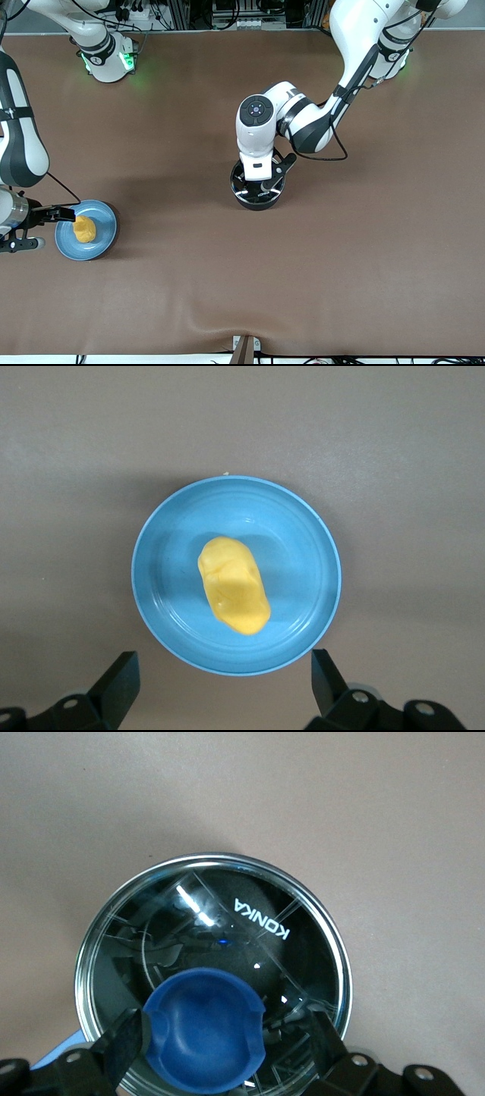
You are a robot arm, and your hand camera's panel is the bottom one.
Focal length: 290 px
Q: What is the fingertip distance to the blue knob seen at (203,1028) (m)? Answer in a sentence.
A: Measured at the fingertips, my distance to the blue knob seen at (203,1028) is 0.018 metres.
